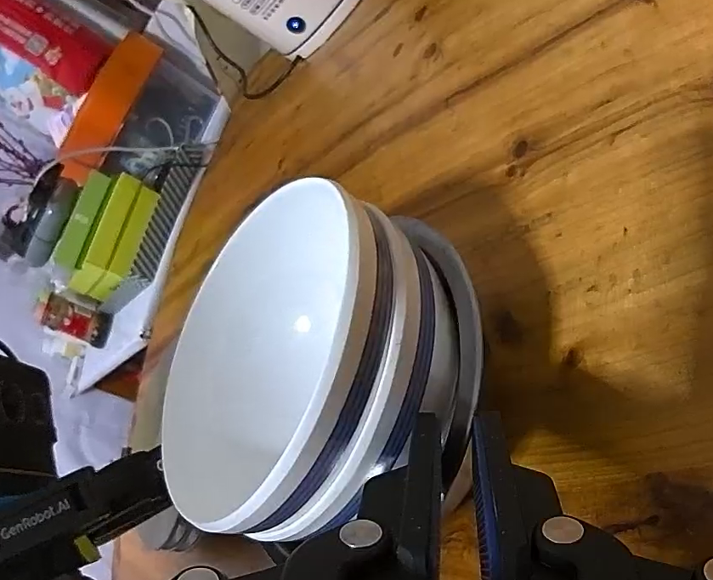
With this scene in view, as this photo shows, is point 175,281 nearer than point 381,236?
No

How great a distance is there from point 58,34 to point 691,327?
3.123ft

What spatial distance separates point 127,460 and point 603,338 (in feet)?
0.578

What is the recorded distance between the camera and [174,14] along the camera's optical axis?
771mm

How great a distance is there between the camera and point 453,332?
0.438 ft

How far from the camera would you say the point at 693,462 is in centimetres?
10.5

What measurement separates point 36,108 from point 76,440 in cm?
80.6

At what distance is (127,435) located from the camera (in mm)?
1244

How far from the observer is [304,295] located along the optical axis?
180mm

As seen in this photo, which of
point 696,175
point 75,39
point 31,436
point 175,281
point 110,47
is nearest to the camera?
point 696,175

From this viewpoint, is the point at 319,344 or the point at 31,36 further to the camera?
the point at 31,36

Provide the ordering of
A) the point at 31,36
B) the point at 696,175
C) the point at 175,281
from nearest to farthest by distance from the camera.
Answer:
the point at 696,175
the point at 175,281
the point at 31,36

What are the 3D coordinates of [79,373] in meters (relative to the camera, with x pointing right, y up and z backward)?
(-0.667, -0.193, -1.108)

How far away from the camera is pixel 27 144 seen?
951 millimetres

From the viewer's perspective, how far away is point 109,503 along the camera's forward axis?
16.9 centimetres

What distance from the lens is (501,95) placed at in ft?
0.748

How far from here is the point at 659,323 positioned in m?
0.127

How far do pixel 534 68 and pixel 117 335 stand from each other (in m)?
0.783

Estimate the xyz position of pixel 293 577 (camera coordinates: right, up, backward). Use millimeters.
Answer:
(-11, -42, -69)

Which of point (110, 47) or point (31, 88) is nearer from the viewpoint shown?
point (31, 88)

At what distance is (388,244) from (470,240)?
8.3cm

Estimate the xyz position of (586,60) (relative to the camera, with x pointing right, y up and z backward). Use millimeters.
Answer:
(94, 99, -190)

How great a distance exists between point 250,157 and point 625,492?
484 mm
